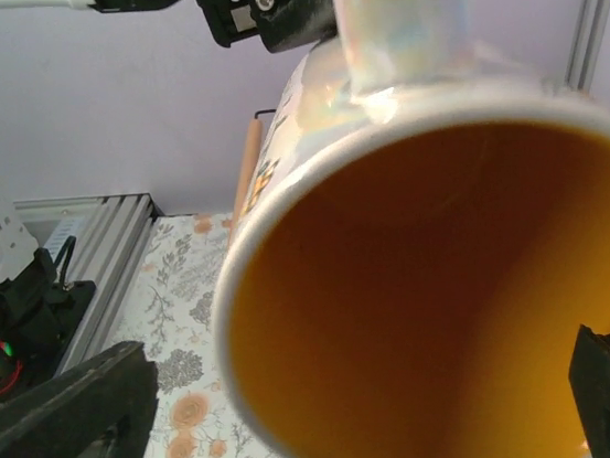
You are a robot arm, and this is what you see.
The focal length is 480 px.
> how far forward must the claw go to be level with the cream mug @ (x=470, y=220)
Roughly 2.5 in.
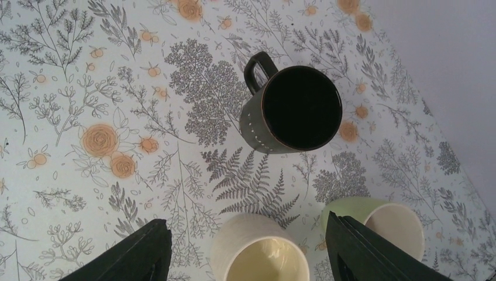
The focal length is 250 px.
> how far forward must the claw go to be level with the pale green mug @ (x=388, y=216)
Roughly 6.4 in.
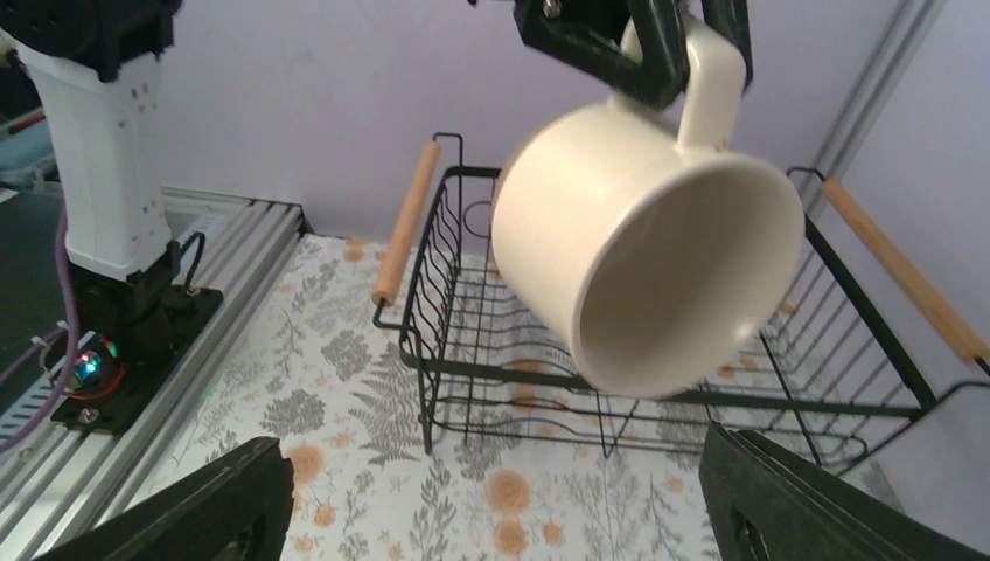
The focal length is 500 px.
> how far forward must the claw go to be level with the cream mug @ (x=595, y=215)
Roughly 2.7 in.
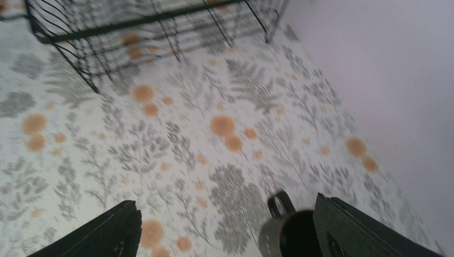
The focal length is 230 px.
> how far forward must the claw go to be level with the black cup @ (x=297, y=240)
Roughly 6.8 in.
